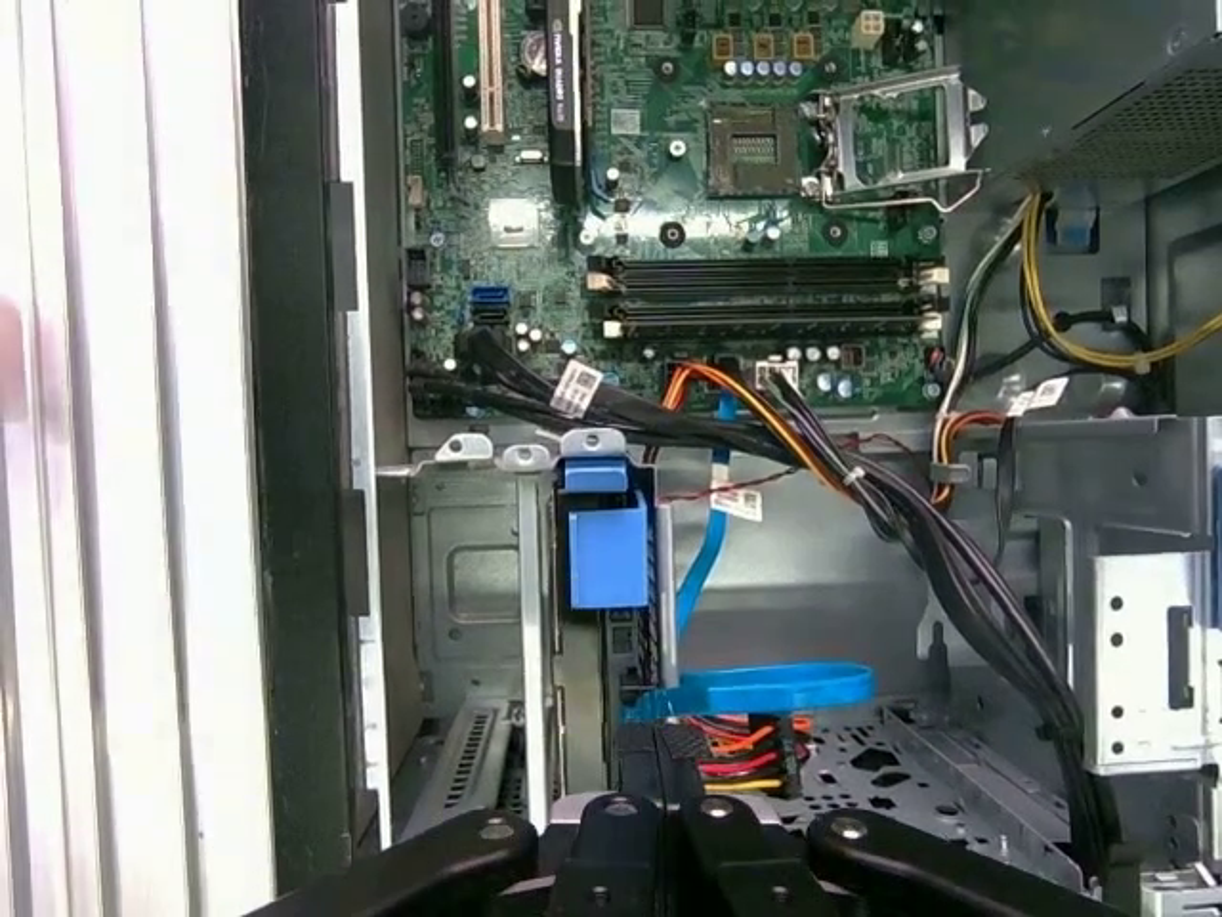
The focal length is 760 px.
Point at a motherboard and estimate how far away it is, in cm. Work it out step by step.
Location: (621, 190)
Opposite edges: (403, 204), (932, 204)
Span in the image = 932 - 403 = 529 px
Real span ≈ 24.0 cm
Distance from the camera = focal length · real span / span in the image = 760 · 24.0 / 529 = 34.5 cm
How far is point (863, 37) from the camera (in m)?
0.34
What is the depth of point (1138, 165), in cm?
30.9
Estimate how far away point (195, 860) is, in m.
0.36
